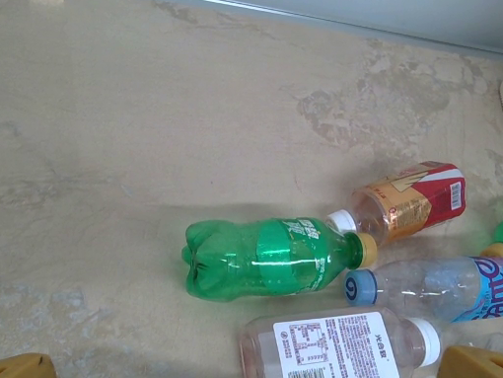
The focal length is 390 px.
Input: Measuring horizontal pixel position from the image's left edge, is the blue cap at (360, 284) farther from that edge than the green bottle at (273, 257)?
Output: Yes.
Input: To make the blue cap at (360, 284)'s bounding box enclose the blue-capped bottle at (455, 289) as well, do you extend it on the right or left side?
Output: Right.
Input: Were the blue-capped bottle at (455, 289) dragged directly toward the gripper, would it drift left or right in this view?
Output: Left.
